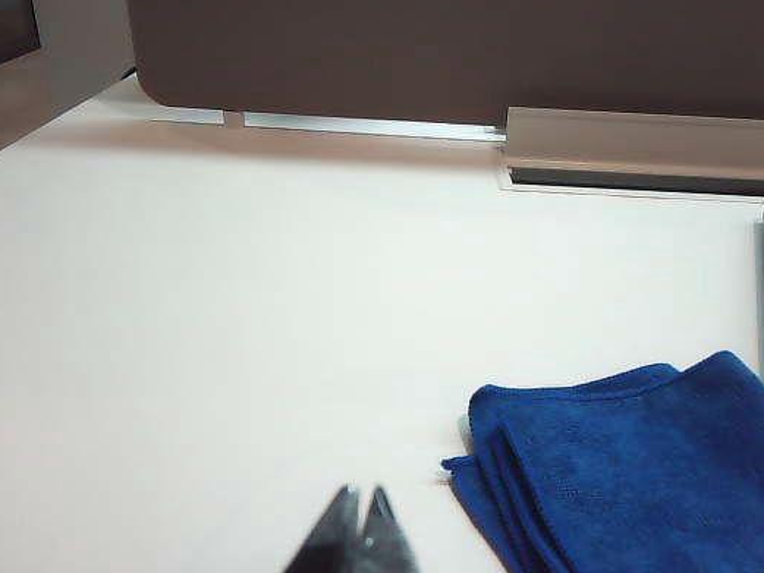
- Must the end effector translate rightward to align with the blue rag at (654, 479)?
- yep
- If the gripper moves 0.3 m in the direction it points, is it still short of the blue rag at (654, 479), or not?
- nope
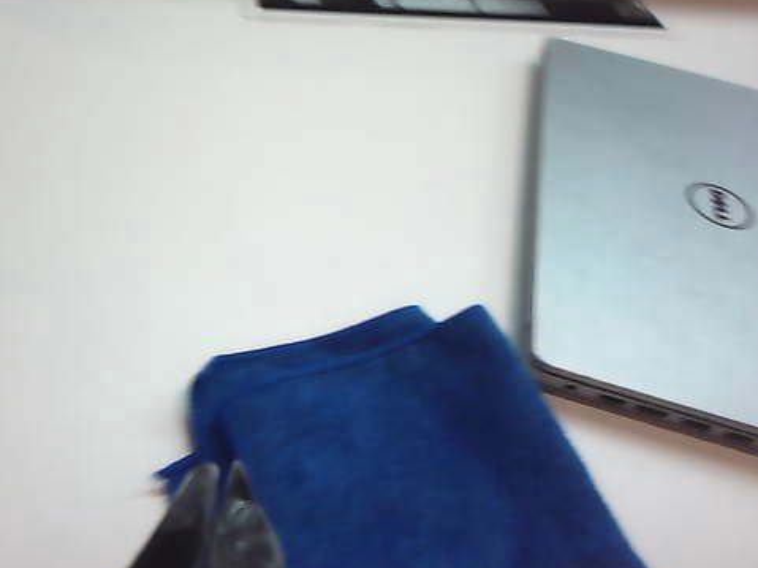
- Must the end effector translate rightward to align with the laptop at (659, 293)?
- yep
- If the gripper moves 0.09 m in the direction it points, is it still short of the blue rag at (409, 458), or not?
- yep
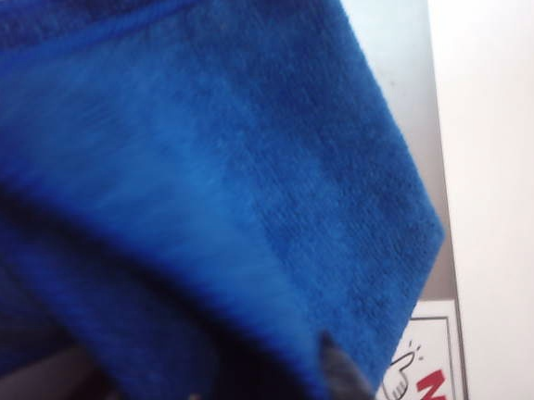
- Must the end effector translate rightward to align with the blue rag at (197, 196)?
- nope
- If the gripper moves 0.06 m in the direction it points, is it still short of the blue rag at (197, 196), or not?
- nope
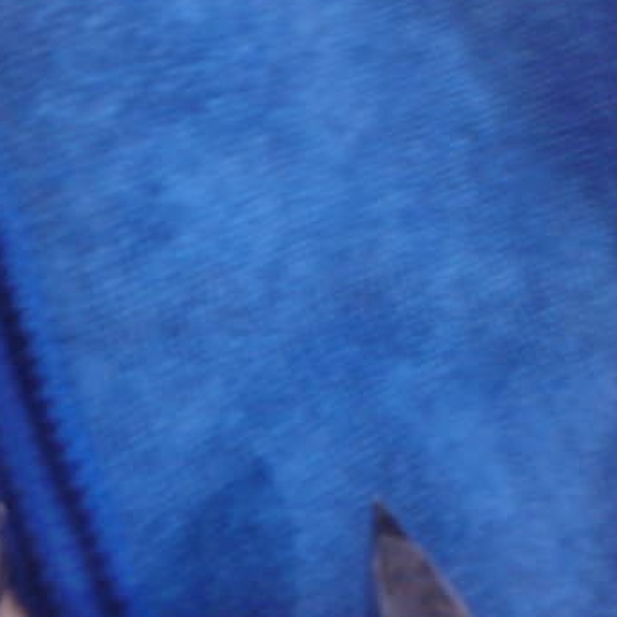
- Must the end effector translate rightward to align with the blue rag at (342, 198)?
- yep
- If the gripper moves 0.03 m in the direction it points, is it still short of the blue rag at (342, 198), or not?
- yep
